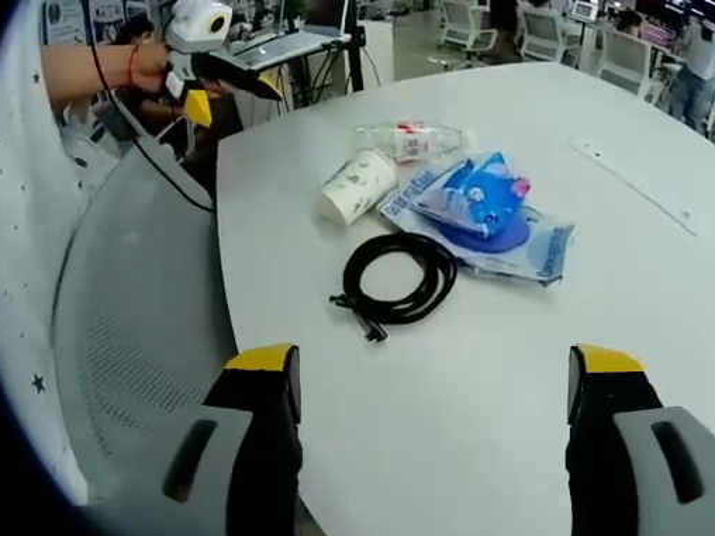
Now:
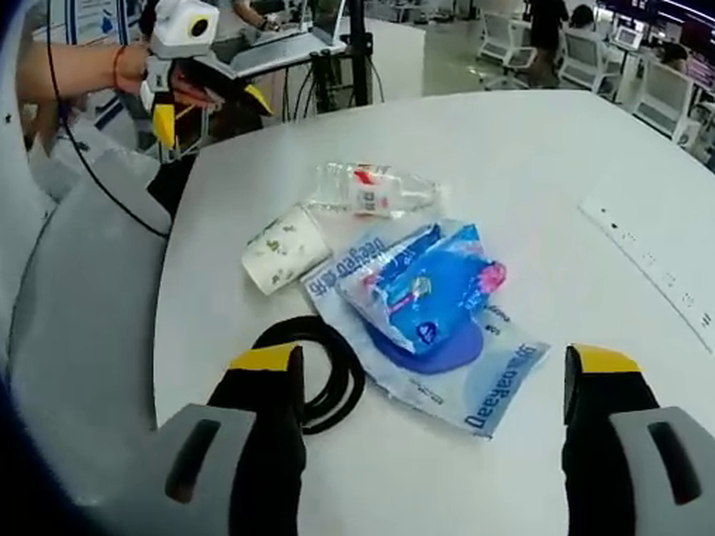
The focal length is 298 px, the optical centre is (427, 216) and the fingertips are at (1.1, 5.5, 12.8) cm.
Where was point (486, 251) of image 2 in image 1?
[512, 171]
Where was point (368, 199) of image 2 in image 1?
[412, 145]
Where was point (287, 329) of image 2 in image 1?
[376, 246]
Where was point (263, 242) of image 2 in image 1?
[343, 178]
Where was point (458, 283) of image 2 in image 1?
[501, 190]
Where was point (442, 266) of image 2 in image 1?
[486, 181]
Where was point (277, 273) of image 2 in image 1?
[359, 201]
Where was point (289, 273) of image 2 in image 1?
[367, 201]
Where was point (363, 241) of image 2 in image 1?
[418, 174]
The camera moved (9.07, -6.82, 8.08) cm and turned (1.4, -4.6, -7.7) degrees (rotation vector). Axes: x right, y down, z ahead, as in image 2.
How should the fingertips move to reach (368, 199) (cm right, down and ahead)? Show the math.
Same point in image 1: (412, 145)
Lens distortion: small
Without the rotation = (412, 145) rotated by (-1.4, 4.6, 7.7) degrees = (445, 153)
Parallax in x = 445 - 368 = 77 px
Pixels from centre = 445 - 427 = 18 px
Depth = (focal length × move right - pixels from centre × move ahead) / parallax = (298 × 9.07 - 18 × 8.08) / 77 = (2702.86 - 145.44) / 77 = 2557.42 / 77 = 33.2 cm
Right of the camera = (x - centre x) × depth / focal length = (368 - 427) × 33.2 / 298 = -6.6 cm
Down from the camera = (y - centre y) × depth / focal length = (199 - 216) × 33.2 / 298 = -1.9 cm
Offset = (right, down, depth) - fingertips = (-6.6, -1.9, 33.2) - (1.1, 5.5, 12.8) = (-7.7, -7.4, 20.4) cm
Between the fingers? no
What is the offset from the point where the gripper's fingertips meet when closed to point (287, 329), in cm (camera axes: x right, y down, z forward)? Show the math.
Same point in image 1: (376, 246)
Lens distortion: too large to triangulate
Estimated depth ≈ 22.9 cm
Right of the camera ≈ -12.3 cm
Down from the camera ≈ 10.1 cm
Offset = (right, down, depth) - fingertips = (-12.3, 10.1, 22.9) - (1.1, 5.5, 12.8) = (-13.4, 4.6, 10.1) cm
Between the fingers? no
